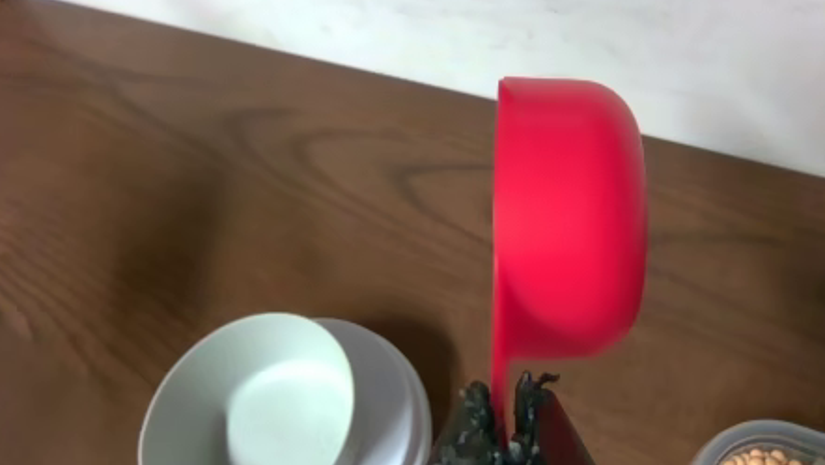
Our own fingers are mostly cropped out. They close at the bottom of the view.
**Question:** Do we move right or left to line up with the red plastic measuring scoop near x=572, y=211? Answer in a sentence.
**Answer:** Compared with the jaws, the red plastic measuring scoop near x=572, y=211 is off to the right.

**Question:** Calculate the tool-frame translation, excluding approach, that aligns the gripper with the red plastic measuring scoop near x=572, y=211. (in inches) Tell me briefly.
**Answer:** Move the gripper 0.5 inches right and 1.3 inches up.

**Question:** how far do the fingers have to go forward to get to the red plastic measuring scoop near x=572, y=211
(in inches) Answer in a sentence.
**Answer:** Depth-wise, along the approach, the red plastic measuring scoop near x=572, y=211 lies in front of the fingers by 0.6 inches.

